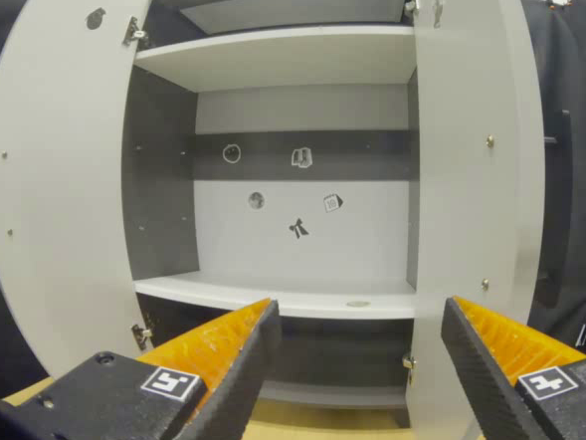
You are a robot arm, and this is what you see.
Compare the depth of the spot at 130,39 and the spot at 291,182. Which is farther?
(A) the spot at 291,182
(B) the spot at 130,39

(A)

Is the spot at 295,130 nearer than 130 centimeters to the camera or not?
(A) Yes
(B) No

(A)

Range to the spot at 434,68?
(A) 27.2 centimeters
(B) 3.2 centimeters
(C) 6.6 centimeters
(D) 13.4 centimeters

(A)

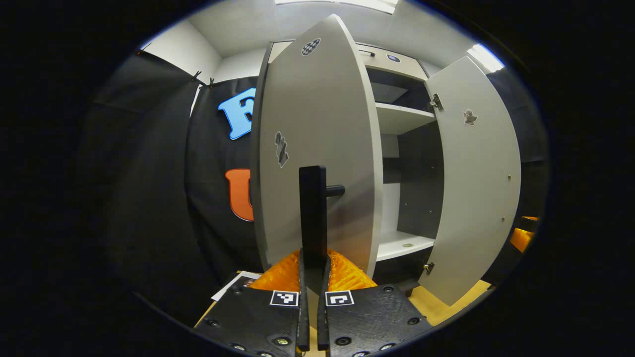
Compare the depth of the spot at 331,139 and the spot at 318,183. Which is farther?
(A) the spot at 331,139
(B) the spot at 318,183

(A)

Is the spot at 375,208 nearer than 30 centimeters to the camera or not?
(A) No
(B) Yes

(B)

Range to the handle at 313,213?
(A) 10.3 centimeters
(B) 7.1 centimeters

(A)

